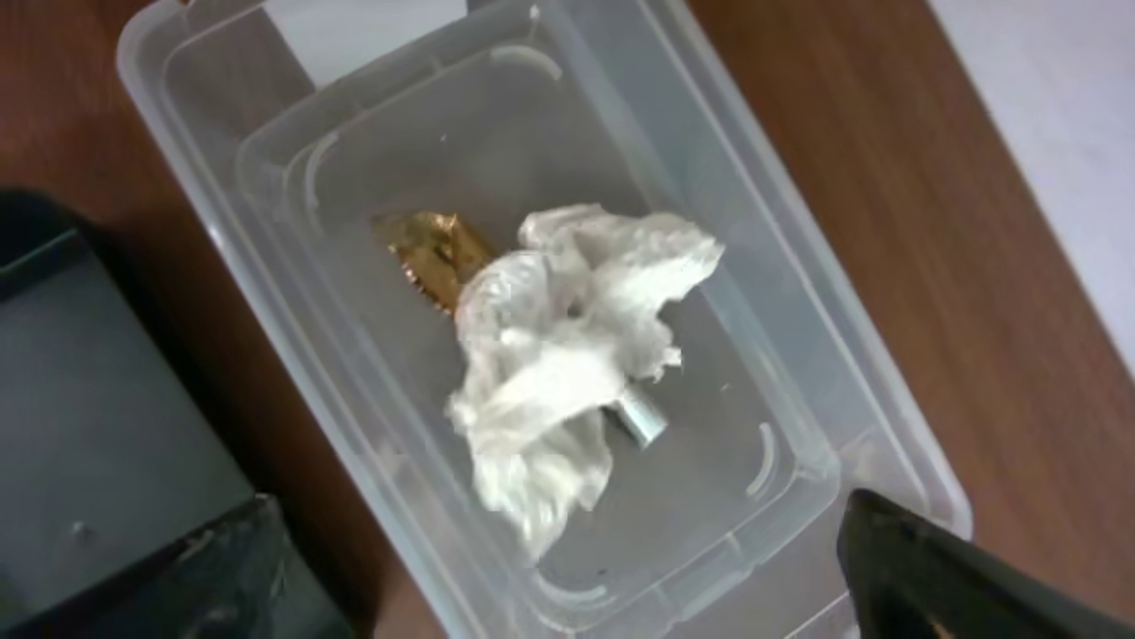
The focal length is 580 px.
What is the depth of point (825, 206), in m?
0.338
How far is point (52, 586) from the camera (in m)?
0.271
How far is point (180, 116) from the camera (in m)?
0.200
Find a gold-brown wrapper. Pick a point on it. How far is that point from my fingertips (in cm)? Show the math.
Where the fingertips would meet: pixel (563, 525), depth ≈ 9.5 cm
Gold-brown wrapper: pixel (438, 247), depth ≈ 29.5 cm
Ahead = object depth - fingertip depth = 29.5 - 9.5 = 20.0 cm
Right of the fingertips ≈ -6.6 cm
Down from the fingertips ≈ -7.1 cm
Straight-line distance = √(ahead² + right² + down²) = √(20.0² + (-6.6)² + (-7.1)²) = 22.2 cm
